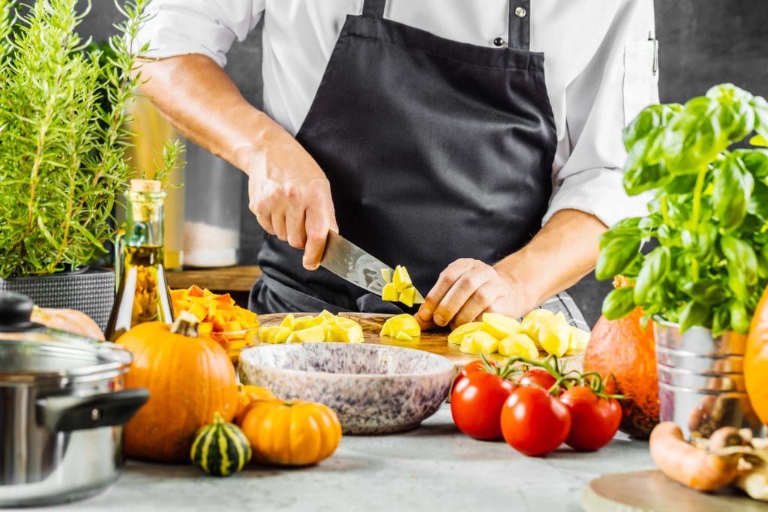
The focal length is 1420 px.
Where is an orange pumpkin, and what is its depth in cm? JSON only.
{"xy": [628, 368], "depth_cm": 131.6}
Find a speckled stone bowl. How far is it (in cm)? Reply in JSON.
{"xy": [353, 381], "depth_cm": 128.2}
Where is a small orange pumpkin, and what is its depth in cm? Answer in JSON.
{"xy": [176, 387], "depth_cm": 119.3}
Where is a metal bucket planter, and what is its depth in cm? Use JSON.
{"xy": [703, 380], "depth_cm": 119.0}
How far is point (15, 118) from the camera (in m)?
1.40
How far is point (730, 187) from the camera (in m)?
1.13
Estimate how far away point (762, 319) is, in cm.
113.9
